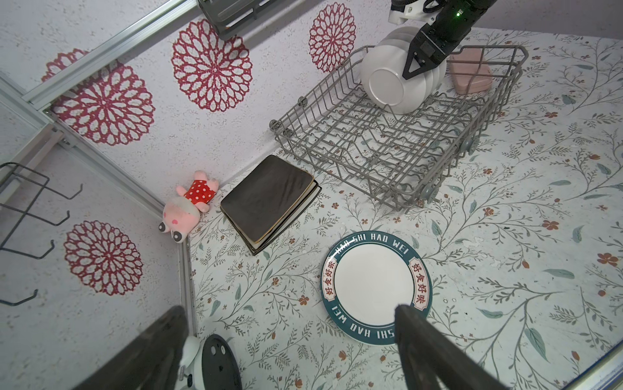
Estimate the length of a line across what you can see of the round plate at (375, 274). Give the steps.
Physical span ~ 17.9 cm
Opposite edges: (332, 320), (415, 251)
Span in the image = sqrt((415 - 332)**2 + (320 - 251)**2) = 108 px
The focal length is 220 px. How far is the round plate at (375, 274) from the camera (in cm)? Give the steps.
Depth = focal length * physical span / span in the image = 220 * 17.9 / 108 = 36.5 cm
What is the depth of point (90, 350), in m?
0.348
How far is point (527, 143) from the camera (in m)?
0.424
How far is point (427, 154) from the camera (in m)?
0.497
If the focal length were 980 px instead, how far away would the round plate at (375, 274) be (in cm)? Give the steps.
Depth = focal length * physical span / span in the image = 980 * 17.9 / 108 = 162.4 cm
